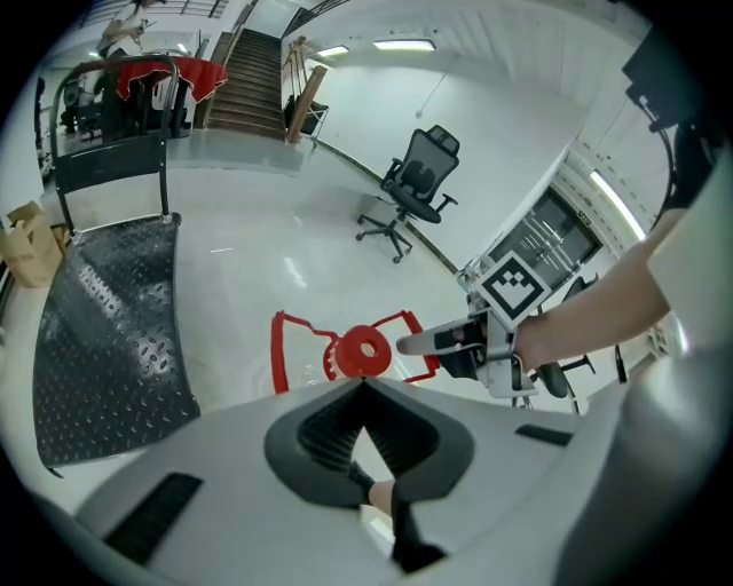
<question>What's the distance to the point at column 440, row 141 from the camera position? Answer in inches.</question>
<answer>48.0 in</answer>
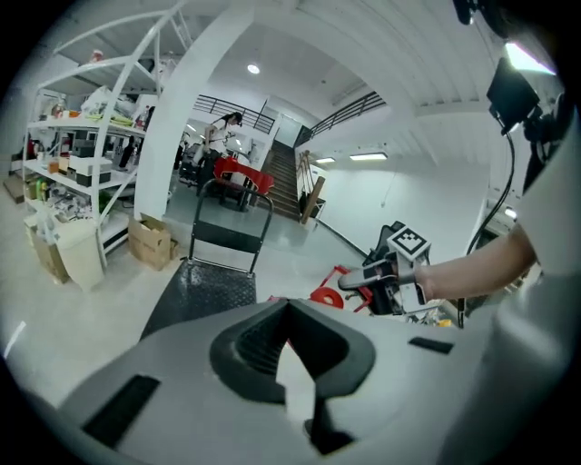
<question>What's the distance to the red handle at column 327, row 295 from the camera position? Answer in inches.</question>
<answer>10.1 in</answer>
